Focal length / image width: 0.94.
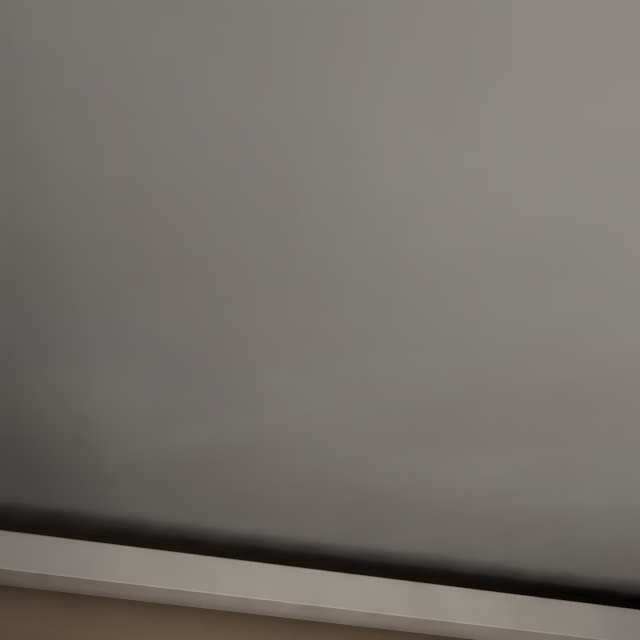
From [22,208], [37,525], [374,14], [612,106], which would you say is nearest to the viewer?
[374,14]

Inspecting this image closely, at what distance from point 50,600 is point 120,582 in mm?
125

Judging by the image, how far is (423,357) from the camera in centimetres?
38.9

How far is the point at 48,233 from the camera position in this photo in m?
0.32

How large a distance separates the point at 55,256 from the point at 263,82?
0.17 meters

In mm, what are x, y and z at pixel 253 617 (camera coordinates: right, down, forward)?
(-82, 368, 751)

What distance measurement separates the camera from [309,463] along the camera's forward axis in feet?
1.77

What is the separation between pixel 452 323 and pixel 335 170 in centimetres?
13.1

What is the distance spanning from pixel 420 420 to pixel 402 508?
19.3 centimetres

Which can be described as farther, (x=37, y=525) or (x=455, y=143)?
(x=37, y=525)

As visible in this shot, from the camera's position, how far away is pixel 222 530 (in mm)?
717

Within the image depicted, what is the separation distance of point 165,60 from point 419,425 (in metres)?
0.32

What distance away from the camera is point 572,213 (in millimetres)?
282

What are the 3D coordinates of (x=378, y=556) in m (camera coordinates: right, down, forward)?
(0.073, 0.295, 0.757)

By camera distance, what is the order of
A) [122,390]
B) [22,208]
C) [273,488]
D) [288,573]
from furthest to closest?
[288,573] > [273,488] > [122,390] > [22,208]

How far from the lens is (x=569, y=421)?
1.452 feet

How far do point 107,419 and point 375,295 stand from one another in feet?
0.90

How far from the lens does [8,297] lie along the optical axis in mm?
369

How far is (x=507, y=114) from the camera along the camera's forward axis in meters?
0.24

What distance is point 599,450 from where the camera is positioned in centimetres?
47.7

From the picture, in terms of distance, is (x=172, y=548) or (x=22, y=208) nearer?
(x=22, y=208)

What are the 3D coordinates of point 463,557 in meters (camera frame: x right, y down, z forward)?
(0.174, 0.287, 0.734)

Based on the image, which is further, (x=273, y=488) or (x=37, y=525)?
(x=37, y=525)
